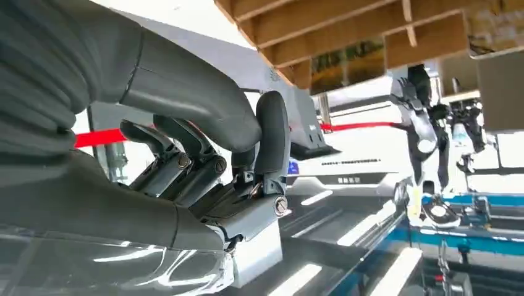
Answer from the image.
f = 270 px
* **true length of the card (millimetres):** 51
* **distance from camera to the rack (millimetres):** 180
